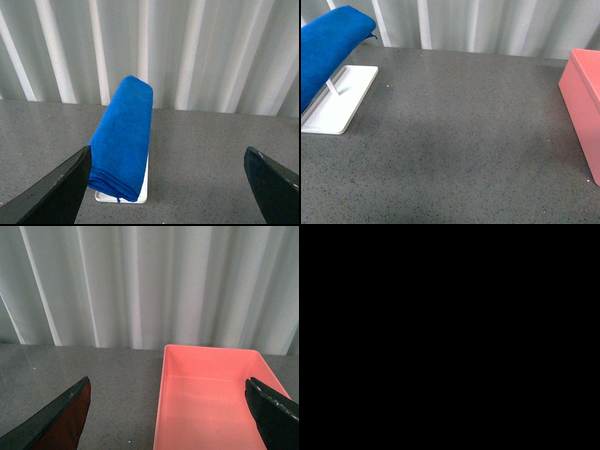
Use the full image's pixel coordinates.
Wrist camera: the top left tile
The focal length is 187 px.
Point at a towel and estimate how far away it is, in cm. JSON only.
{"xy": [124, 137], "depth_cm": 30.9}
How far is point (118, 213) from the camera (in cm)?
34.2
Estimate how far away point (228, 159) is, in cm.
47.3
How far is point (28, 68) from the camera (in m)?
0.625
